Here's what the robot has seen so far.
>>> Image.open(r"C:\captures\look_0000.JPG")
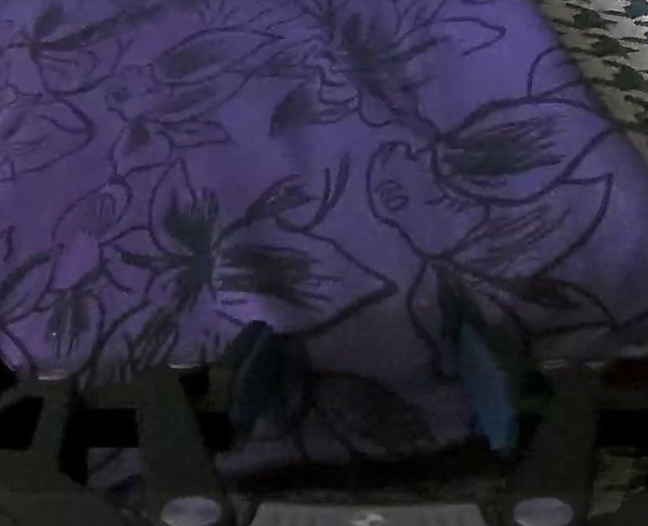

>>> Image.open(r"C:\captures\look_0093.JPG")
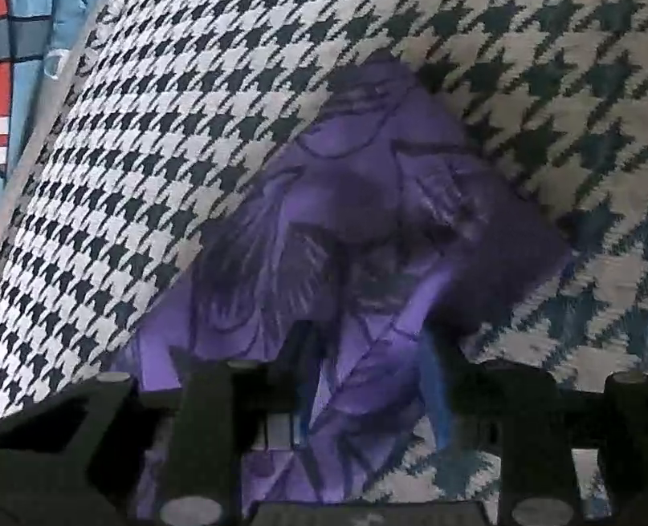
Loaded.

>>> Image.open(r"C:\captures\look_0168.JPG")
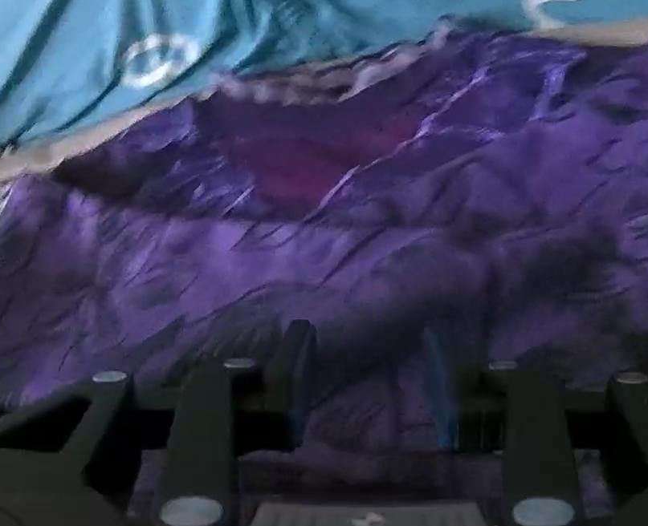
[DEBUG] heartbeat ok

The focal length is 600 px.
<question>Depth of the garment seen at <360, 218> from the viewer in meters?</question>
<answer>0.251</answer>
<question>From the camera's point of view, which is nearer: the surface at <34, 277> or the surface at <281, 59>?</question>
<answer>surface at <34, 277></answer>
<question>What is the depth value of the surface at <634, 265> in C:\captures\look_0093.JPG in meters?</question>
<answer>0.150</answer>
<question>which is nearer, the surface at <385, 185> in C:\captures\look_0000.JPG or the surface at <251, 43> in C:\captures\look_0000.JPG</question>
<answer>surface at <385, 185> in C:\captures\look_0000.JPG</answer>
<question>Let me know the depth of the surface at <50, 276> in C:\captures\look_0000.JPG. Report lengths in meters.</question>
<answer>0.211</answer>
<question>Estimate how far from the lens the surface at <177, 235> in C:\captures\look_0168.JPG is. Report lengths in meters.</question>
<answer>0.287</answer>
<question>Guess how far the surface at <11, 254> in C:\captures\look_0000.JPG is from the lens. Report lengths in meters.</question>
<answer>0.221</answer>
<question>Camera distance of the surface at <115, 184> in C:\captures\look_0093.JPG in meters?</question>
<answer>0.324</answer>
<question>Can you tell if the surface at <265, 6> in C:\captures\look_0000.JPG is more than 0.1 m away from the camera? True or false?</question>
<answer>True.</answer>
